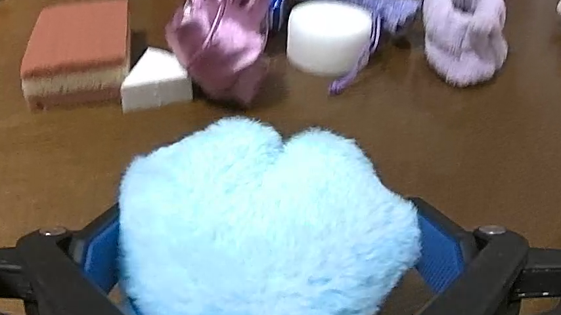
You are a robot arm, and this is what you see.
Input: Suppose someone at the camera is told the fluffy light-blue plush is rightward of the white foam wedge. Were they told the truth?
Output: yes
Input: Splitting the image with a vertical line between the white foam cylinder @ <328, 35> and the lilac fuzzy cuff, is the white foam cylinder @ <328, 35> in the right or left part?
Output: left
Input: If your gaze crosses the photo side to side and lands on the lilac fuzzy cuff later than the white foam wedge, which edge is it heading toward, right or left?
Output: right
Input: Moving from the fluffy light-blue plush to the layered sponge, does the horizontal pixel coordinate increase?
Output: no
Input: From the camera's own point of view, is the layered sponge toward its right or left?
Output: left
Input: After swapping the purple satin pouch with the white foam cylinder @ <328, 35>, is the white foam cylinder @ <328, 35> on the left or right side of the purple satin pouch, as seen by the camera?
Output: left
